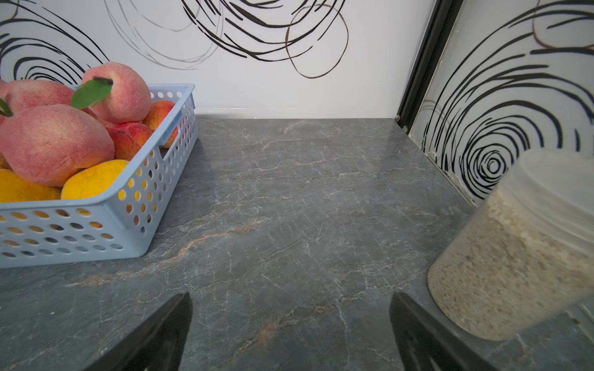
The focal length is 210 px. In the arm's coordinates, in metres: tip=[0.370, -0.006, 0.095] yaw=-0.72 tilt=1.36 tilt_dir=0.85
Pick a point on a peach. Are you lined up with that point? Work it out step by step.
Peach: at (124, 106)
Where the gripper would land, going straight down: (293, 361)
Error right in the picture ≈ -0.203 m
Error up in the picture ≈ 0.207 m
Picture right, in the arm's axes = (cos(yaw), sin(yaw)) = (cos(-0.72), sin(-0.72)) = (0.752, -0.659)
Picture up, in the arm's axes = (-sin(yaw), cos(yaw)) = (0.659, 0.752)
Move = error right * picture right + error up * picture up = -0.203 * (0.752, -0.659) + 0.207 * (0.659, 0.752) = (-0.016, 0.289) m
Goal = tip + move = (0.370, -0.006) + (-0.016, 0.289) = (0.354, 0.283) m
Length of the move = sqrt((-0.016)^2 + 0.289^2) = 0.289 m
Lined up (within 0.02 m)? 0.289 >= 0.02, so no
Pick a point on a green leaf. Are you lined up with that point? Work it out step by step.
Green leaf: at (93, 90)
Where the gripper would land, going straight down: (293, 361)
Error right in the picture ≈ -0.219 m
Error up in the picture ≈ 0.195 m
Picture right, in the arm's axes = (cos(yaw), sin(yaw)) = (cos(-0.72), sin(-0.72)) = (0.752, -0.659)
Picture up, in the arm's axes = (-sin(yaw), cos(yaw)) = (0.659, 0.752)
Move = error right * picture right + error up * picture up = -0.219 * (0.752, -0.659) + 0.195 * (0.659, 0.752) = (-0.036, 0.291) m
Goal = tip + move = (0.370, -0.006) + (-0.036, 0.291) = (0.334, 0.285) m
Length of the move = sqrt((-0.036)^2 + 0.291^2) = 0.293 m
Lined up (within 0.02 m)? 0.293 >= 0.02, so no
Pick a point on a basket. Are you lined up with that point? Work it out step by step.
Basket: at (104, 227)
Where the gripper would land, going straight down: (293, 361)
Error right in the picture ≈ -0.154 m
Error up in the picture ≈ 0.068 m
Picture right, in the arm's axes = (cos(yaw), sin(yaw)) = (cos(-0.72), sin(-0.72)) = (0.752, -0.659)
Picture up, in the arm's axes = (-sin(yaw), cos(yaw)) = (0.659, 0.752)
Move = error right * picture right + error up * picture up = -0.154 * (0.752, -0.659) + 0.068 * (0.659, 0.752) = (-0.071, 0.153) m
Goal = tip + move = (0.370, -0.006) + (-0.071, 0.153) = (0.299, 0.147) m
Length of the move = sqrt((-0.071)^2 + 0.153^2) = 0.169 m
Lined up (within 0.02 m)? 0.169 >= 0.02, so no
